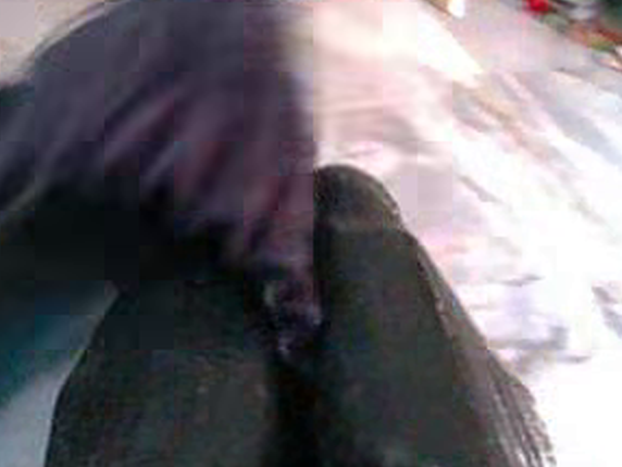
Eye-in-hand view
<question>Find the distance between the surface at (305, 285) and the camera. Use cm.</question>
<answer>6.8 cm</answer>
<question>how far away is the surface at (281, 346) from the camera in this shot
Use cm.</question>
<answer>6.7 cm</answer>
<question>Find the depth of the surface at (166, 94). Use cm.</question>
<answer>7.1 cm</answer>
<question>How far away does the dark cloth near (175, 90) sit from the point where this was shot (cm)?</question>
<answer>7.1 cm</answer>
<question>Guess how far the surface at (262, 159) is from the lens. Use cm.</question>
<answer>7.0 cm</answer>
